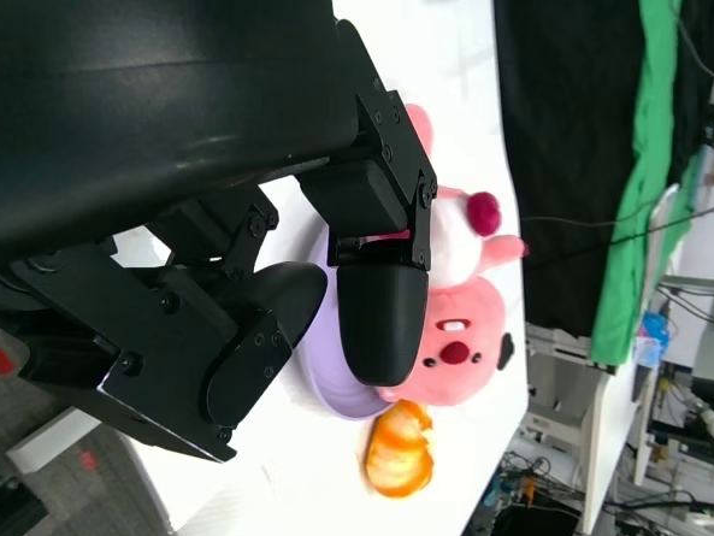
**Between the surface at x=387, y=419 and the surface at x=220, y=442, what's closest to the camera?**
surface at x=220, y=442

**Estimate the camera's range to the doll. Report lengths in inches. Write "null" for anything that's not in the picture.**
14.5

